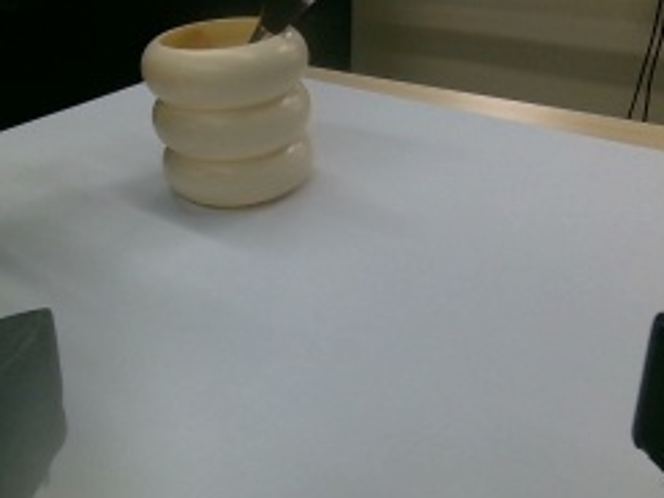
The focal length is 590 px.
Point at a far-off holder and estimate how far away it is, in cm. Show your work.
Pixel: (229, 121)
Edges: (153, 116), (308, 108)
Size in the image = sqrt((308 - 153)**2 + (116 - 108)**2) = 155 px
True size ~ 9.6 cm
Distance from the camera = focal length * true size / size in the image = 590 * 9.6 / 155 = 36.5 cm
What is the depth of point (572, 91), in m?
1.437
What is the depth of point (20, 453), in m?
0.073
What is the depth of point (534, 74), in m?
1.474
